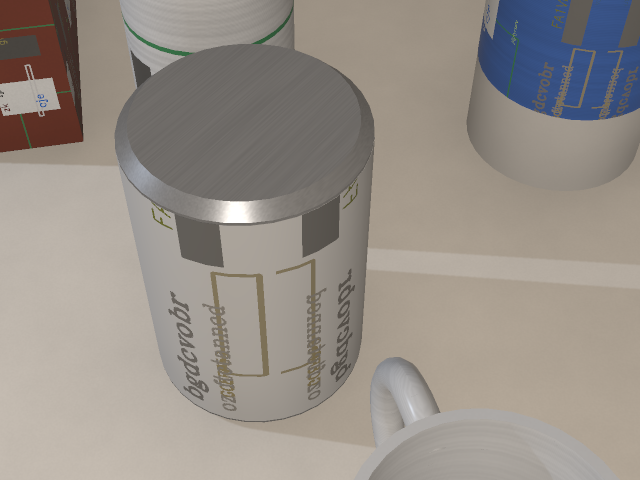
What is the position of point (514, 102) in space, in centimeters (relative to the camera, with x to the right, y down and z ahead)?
(7.8, -5.5, 37.9)

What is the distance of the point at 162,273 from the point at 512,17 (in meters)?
0.170

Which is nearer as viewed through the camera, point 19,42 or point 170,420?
point 170,420

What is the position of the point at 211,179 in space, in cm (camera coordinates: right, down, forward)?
(-2.9, -1.6, 25.2)

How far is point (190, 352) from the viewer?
30.2cm

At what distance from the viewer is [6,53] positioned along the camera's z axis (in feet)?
1.238

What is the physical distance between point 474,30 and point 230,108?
23.8cm

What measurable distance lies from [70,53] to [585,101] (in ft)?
0.725

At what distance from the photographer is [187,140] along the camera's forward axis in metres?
0.261

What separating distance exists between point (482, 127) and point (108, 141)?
0.537ft

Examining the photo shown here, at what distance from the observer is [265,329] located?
11.16 inches

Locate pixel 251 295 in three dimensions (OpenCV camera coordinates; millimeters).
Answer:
(-20, 16, 270)

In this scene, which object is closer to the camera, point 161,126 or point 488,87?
point 161,126

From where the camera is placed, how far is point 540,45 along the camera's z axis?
1.158 ft

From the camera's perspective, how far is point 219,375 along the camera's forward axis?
305 millimetres

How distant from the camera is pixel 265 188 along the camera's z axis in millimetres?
250

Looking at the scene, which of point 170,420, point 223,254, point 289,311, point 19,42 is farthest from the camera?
point 19,42

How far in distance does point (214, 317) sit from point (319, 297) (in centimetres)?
3.2

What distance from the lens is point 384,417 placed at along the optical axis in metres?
0.284

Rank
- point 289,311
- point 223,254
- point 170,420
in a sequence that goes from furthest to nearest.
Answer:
point 170,420
point 289,311
point 223,254

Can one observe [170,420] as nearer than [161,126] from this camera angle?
No

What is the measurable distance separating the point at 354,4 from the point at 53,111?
0.556 ft

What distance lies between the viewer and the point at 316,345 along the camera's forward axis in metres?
0.300
